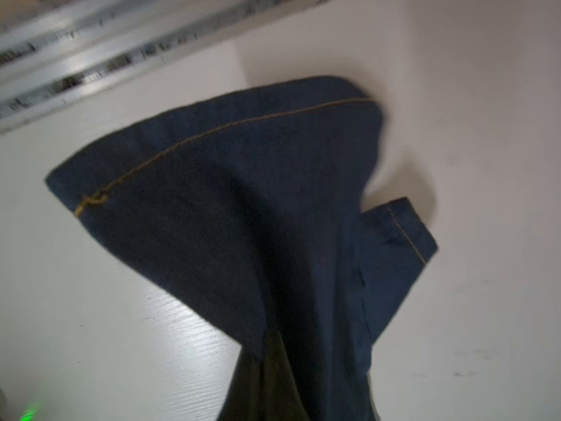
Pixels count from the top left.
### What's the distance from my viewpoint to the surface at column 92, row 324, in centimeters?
18.5

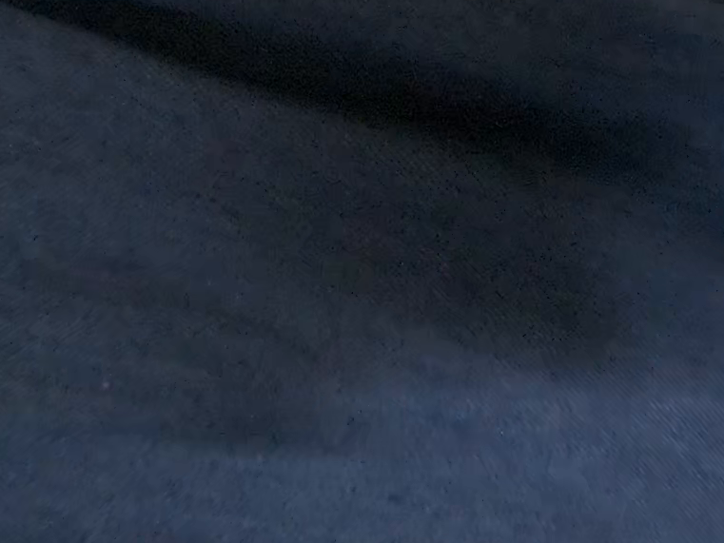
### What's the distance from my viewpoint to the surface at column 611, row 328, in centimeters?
12.0

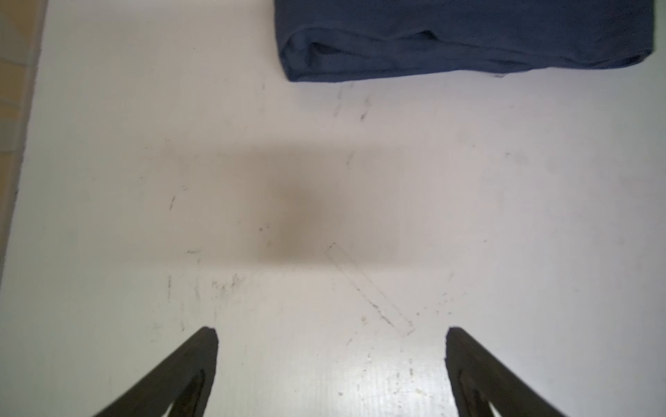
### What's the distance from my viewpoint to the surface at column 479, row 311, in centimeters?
18.3

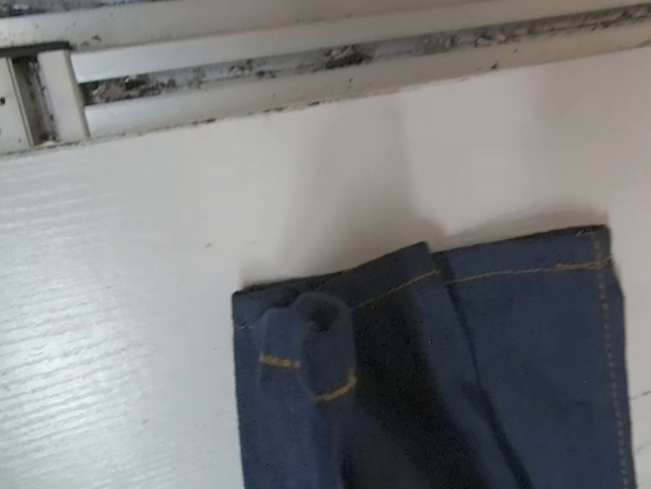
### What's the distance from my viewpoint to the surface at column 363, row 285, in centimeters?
22.0

